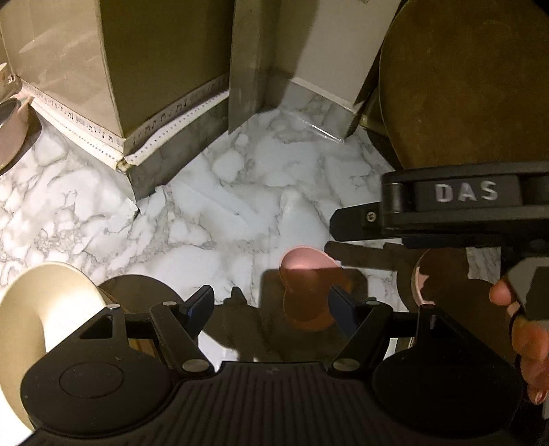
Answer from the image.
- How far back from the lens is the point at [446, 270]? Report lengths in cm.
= 21.0
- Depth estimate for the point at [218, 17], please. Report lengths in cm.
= 18.2
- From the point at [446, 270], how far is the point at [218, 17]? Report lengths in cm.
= 33.5
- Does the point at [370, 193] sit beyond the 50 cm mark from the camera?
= No
